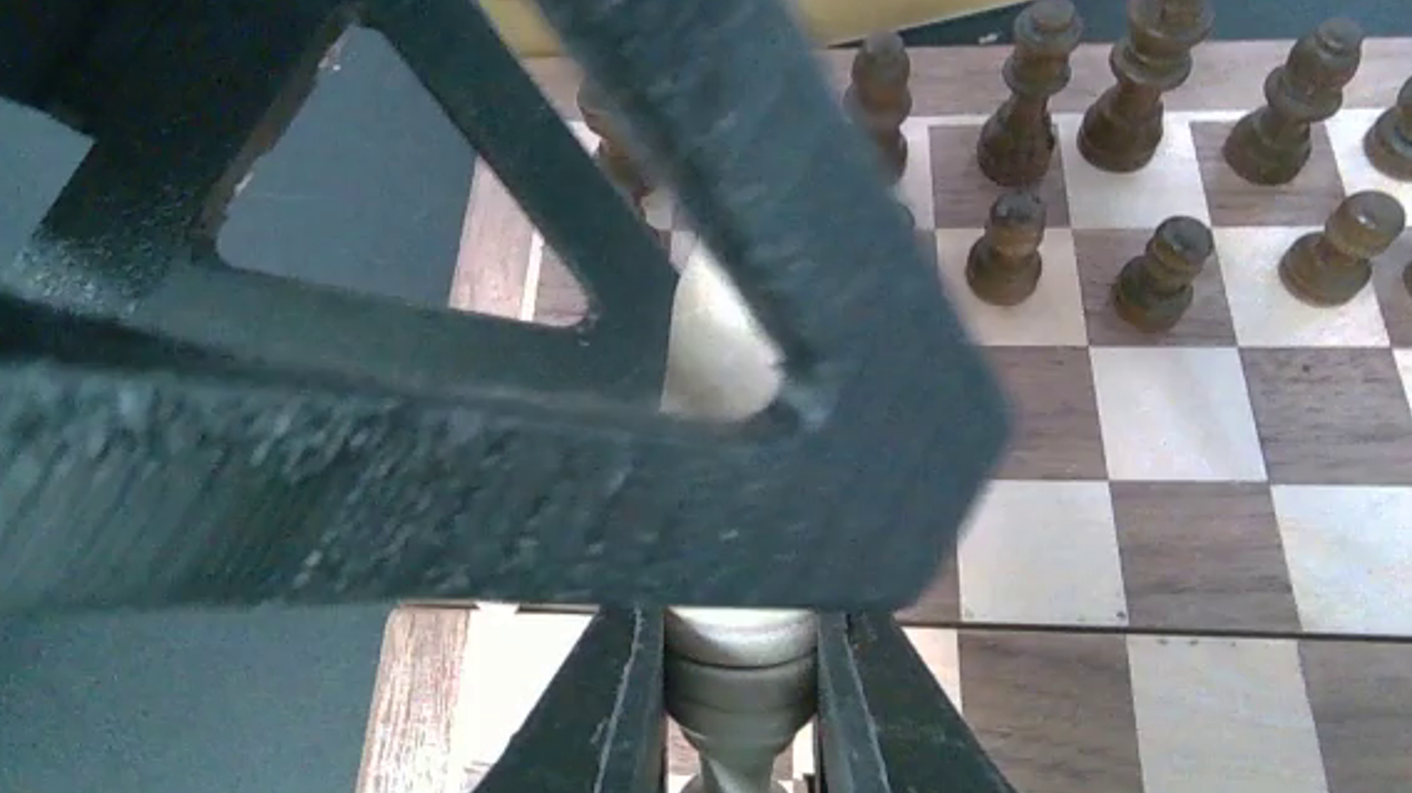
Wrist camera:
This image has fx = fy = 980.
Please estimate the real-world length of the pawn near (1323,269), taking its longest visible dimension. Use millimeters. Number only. 26
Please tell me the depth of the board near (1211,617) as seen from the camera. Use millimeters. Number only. 179
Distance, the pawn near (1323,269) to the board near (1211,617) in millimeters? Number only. 76
